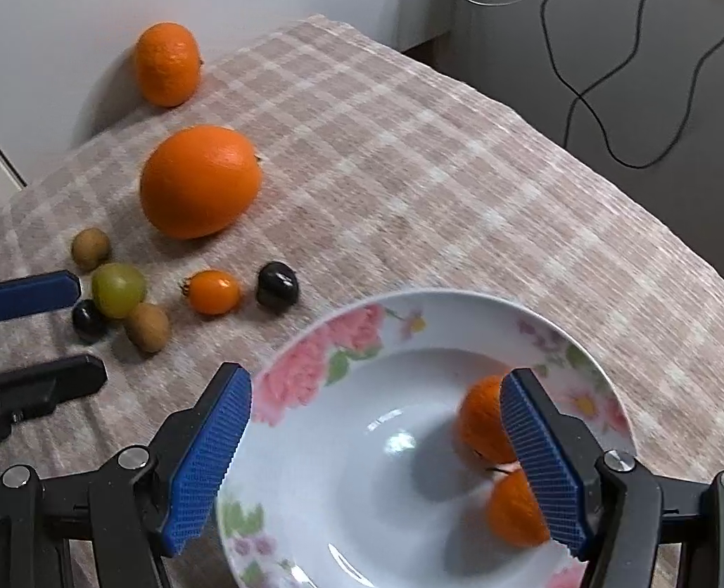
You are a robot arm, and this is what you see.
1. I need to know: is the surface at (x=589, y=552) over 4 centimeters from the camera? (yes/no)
Yes
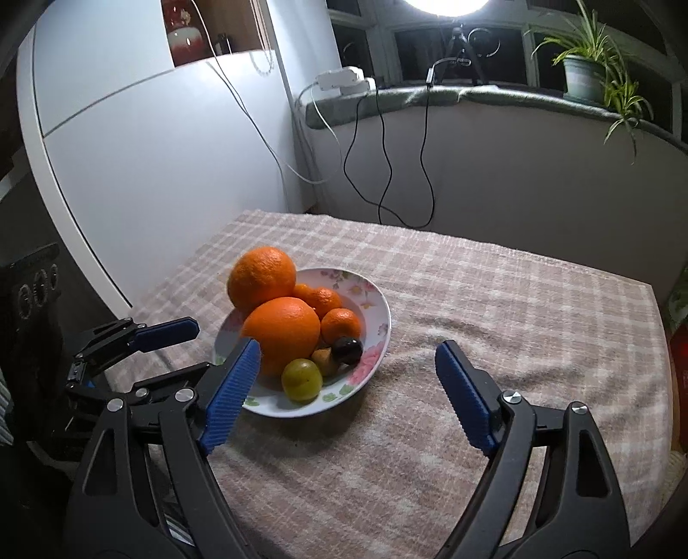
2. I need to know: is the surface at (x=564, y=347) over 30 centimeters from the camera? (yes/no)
No
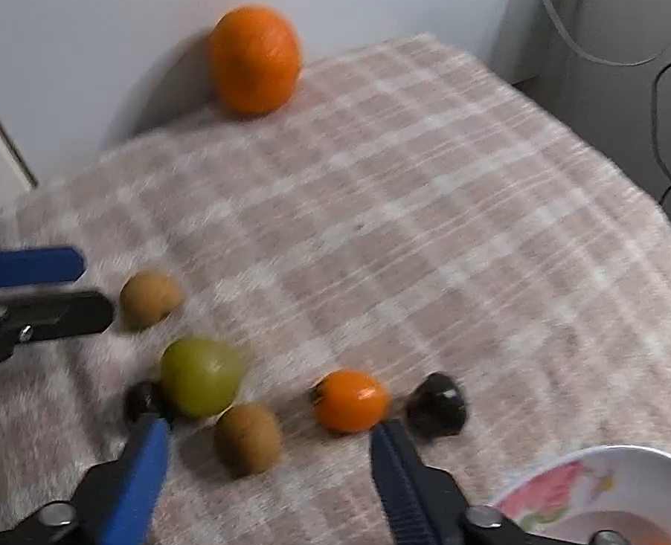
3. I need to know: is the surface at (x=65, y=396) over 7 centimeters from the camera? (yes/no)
Yes
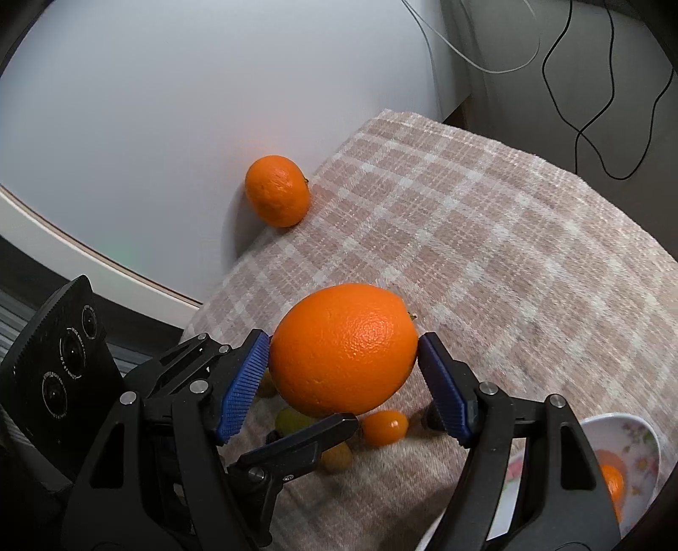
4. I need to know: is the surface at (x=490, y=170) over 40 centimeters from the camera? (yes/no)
No
